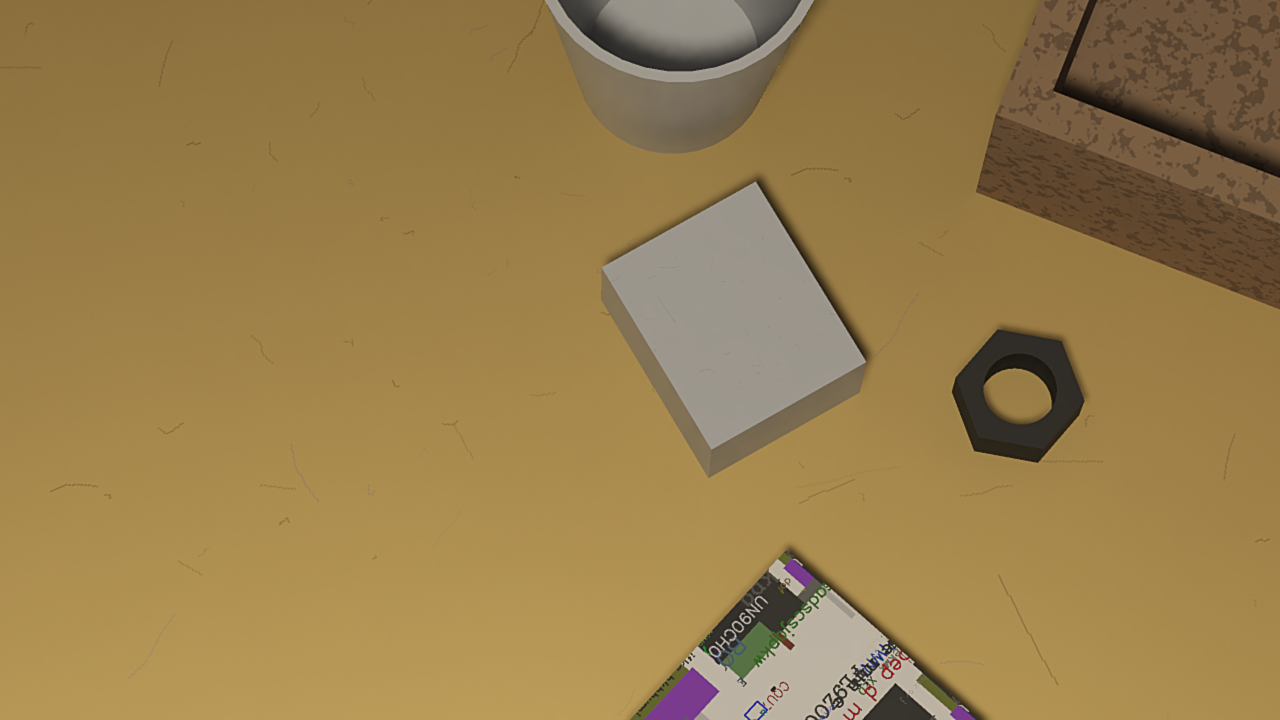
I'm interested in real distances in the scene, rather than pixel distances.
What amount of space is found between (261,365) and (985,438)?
0.681 ft

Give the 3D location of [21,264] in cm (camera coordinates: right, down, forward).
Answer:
(-17.8, -2.7, 151.4)

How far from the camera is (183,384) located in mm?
1505

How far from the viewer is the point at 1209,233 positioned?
58.08 inches

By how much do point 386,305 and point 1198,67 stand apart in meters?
0.245

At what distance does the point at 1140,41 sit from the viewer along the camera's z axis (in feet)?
5.027

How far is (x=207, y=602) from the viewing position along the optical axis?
1.489 m

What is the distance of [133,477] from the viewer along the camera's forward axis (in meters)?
1.498

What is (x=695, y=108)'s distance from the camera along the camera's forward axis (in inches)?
57.44

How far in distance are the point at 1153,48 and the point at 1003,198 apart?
0.064m

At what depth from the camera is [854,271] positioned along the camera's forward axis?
1.516 meters

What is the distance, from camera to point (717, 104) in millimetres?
1461

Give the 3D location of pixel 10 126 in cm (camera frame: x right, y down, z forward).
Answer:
(-18.2, -6.7, 152.5)

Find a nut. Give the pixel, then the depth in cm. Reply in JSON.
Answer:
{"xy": [1034, 361], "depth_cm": 149.7}

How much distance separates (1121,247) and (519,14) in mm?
187
